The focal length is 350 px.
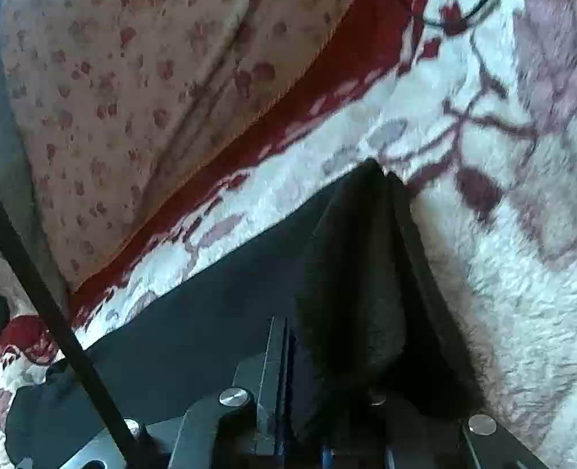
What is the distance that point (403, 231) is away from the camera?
121mm

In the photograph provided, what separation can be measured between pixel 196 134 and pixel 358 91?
0.739ft

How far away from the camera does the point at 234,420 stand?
0.07 metres

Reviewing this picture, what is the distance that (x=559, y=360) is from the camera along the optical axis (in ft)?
0.24

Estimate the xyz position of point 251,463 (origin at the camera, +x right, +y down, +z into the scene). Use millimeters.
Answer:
(-8, 50, 65)

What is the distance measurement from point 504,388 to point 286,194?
16.4 cm

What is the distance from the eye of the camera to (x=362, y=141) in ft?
0.65

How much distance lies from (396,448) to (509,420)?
0.137 feet

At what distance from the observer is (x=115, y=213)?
0.49 metres

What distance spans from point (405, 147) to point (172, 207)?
324mm

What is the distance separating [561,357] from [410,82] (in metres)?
0.19

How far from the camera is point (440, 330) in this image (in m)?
0.09

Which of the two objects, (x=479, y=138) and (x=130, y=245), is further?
(x=130, y=245)

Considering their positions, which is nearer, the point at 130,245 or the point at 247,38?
the point at 247,38

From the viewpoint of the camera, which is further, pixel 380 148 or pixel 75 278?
pixel 75 278

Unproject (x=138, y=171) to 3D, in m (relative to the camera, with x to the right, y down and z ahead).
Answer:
(-0.205, -0.086, 0.444)

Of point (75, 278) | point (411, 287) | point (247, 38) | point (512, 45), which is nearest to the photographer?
point (411, 287)

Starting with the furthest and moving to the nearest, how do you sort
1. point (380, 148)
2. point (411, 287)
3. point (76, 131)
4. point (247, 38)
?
point (76, 131)
point (247, 38)
point (380, 148)
point (411, 287)

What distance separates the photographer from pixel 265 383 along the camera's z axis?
83mm

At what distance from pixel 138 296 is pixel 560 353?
1.002ft

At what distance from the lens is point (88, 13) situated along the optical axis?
14.67 inches

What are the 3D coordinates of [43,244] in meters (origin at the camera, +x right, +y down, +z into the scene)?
(-0.497, 0.020, 0.585)

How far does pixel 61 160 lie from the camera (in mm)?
503
